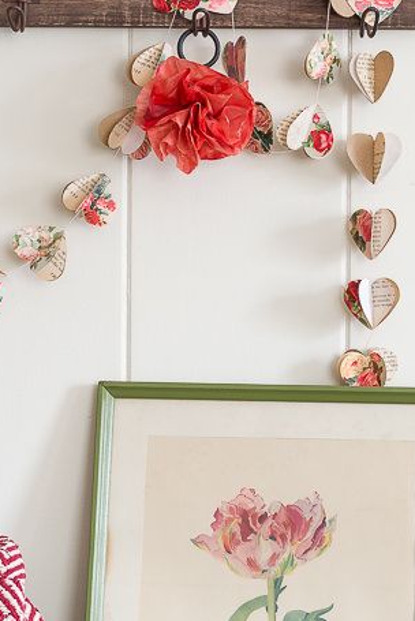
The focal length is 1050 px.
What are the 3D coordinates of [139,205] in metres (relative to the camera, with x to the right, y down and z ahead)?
(-0.07, -0.11, 1.08)

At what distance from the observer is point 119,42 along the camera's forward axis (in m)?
1.09

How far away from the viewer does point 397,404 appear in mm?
1044

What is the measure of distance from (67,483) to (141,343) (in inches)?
6.4

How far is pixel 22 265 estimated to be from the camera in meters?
1.07

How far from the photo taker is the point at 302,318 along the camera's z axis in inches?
42.1

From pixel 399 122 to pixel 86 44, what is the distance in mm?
325

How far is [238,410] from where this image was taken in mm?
1046

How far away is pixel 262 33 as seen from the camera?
3.57 ft

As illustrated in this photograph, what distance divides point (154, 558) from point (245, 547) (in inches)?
3.5

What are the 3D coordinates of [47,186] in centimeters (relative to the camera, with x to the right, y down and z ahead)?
(-16, -13, 107)

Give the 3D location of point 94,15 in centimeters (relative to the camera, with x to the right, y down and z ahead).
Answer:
(-11, -29, 107)

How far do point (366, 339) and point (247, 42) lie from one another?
0.32 meters

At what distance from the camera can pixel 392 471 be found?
104 cm

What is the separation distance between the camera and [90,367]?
1064mm

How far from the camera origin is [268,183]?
1.08 m

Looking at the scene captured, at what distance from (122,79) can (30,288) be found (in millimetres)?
230

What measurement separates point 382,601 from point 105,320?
0.39 m
